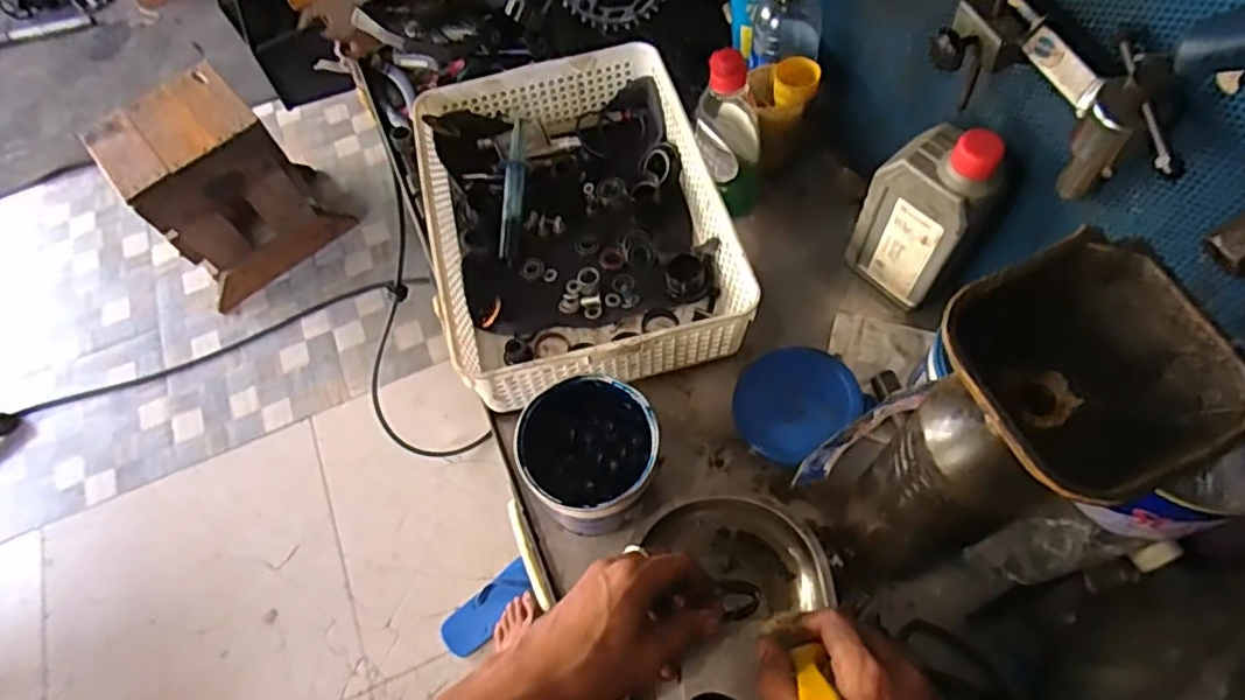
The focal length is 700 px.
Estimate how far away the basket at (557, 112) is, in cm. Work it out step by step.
Opposite edges: (547, 60), (629, 380)
Real size ≈ 30.7 cm
Size in the image = sqrt((629 - 547)^2 + (380 - 60)^2) = 330 px
Depth = focal length * real size / size in the image = 700 * 30.7 / 330 = 65.1 cm
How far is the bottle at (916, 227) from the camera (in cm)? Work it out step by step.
Opposite edges: (990, 129), (871, 284)
Real size ≈ 15.4 cm
Size in the image = sqrt((990 - 871)^2 + (284 - 129)^2) = 195 px
Depth = focal length * real size / size in the image = 700 * 15.4 / 195 = 55.3 cm
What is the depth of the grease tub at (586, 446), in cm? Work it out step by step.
Opposite edges: (586, 375), (586, 535)
Real size ≈ 12.3 cm
Size in the image = 535 - 375 = 160 px
Depth = focal length * real size / size in the image = 700 * 12.3 / 160 = 53.8 cm
